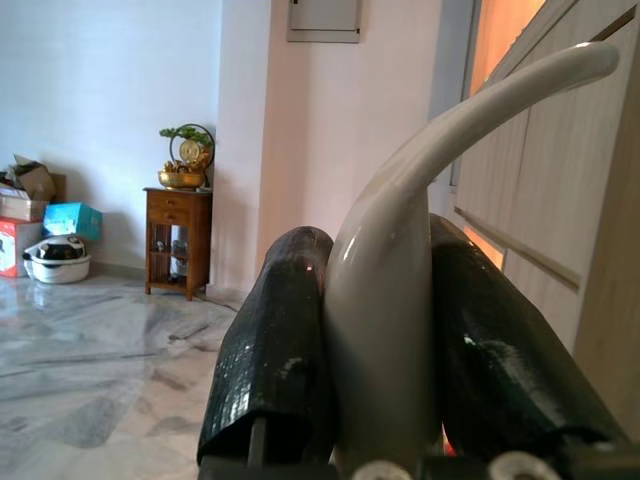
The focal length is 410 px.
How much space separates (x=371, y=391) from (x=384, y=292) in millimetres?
17

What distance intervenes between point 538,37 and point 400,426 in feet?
3.36

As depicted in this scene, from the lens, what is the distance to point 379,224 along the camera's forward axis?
0.216 feet

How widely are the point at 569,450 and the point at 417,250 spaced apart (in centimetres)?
4.9

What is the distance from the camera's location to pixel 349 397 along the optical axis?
0.221ft

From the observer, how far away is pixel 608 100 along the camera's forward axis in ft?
1.90

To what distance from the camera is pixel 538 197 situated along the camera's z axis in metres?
0.81

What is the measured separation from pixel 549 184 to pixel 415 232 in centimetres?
80.8

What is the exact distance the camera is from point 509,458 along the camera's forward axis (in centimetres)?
7.8

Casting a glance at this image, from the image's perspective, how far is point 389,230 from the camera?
6.6 cm

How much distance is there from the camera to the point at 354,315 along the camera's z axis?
6.5 cm

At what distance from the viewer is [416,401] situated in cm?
6.6

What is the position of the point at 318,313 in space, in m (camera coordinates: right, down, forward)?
(0.000, 0.013, 0.068)

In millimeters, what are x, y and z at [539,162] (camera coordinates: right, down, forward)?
(449, -148, 827)

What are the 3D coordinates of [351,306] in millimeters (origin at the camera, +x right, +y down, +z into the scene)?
(5, 11, 65)

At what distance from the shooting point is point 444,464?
0.07 metres
